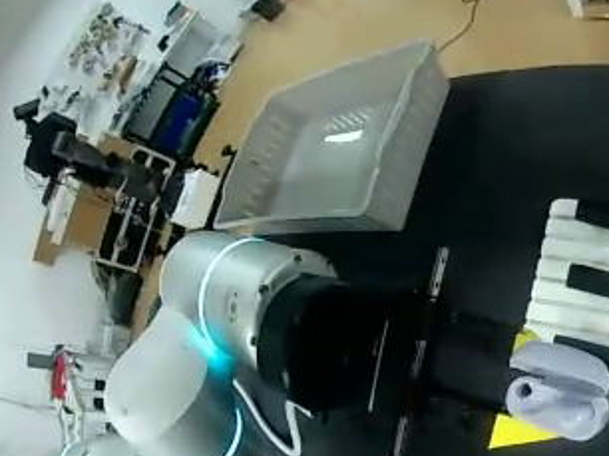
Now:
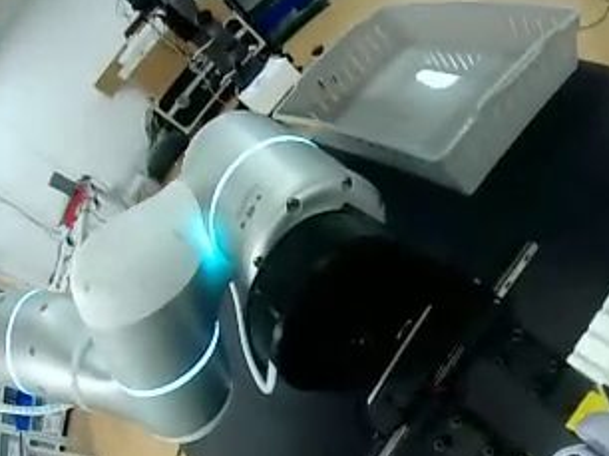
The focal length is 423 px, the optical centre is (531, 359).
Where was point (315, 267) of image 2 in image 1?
[295, 317]
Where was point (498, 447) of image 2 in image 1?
[472, 404]
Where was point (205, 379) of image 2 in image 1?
[243, 454]
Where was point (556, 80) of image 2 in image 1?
[436, 106]
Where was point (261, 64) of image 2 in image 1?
[180, 183]
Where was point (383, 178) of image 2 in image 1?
[323, 244]
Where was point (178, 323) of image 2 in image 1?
[206, 415]
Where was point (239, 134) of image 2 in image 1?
[198, 253]
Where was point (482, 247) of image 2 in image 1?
[426, 267]
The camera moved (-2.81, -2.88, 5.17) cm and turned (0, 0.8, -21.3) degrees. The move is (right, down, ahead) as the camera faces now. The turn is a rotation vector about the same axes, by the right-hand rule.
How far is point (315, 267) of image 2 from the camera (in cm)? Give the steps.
Match in image 1: (295, 317)
Lens distortion: too large to triangulate
Depth by eye ≈ 11.8 cm
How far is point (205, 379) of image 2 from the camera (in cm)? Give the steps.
Match in image 1: (243, 454)
Lens distortion: too large to triangulate
Depth by eye ≈ 22.9 cm
